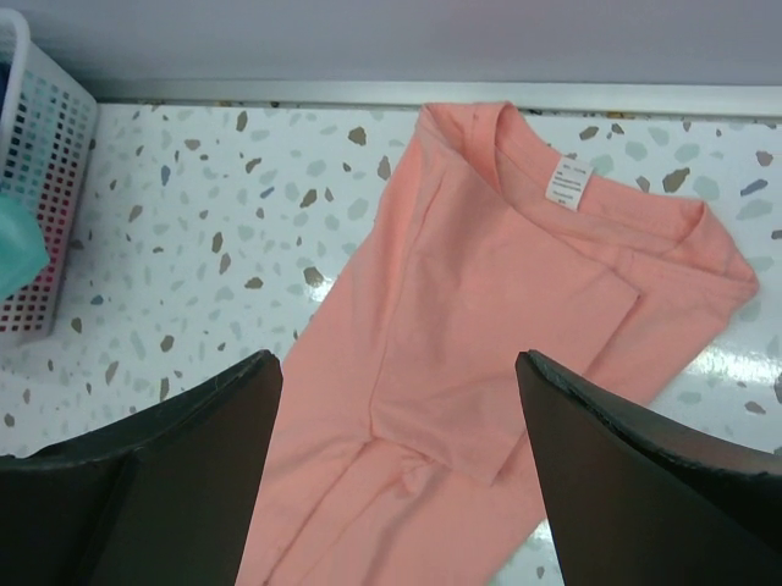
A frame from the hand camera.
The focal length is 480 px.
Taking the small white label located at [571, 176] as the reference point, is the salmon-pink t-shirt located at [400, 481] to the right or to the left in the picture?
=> left
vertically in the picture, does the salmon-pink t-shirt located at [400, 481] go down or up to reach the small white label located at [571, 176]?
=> up
